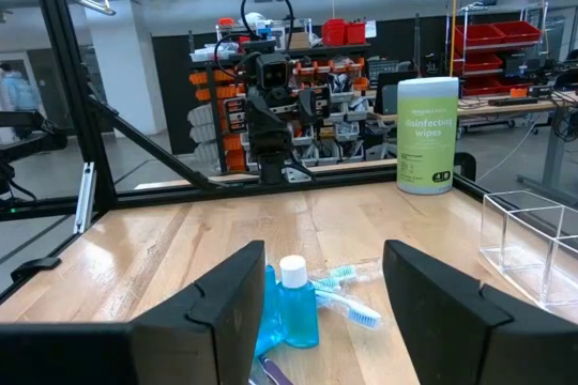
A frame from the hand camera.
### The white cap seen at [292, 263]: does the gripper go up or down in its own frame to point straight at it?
The gripper should go down.

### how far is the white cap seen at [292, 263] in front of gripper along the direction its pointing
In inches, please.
6.5 inches more.

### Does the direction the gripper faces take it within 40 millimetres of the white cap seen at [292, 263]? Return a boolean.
false

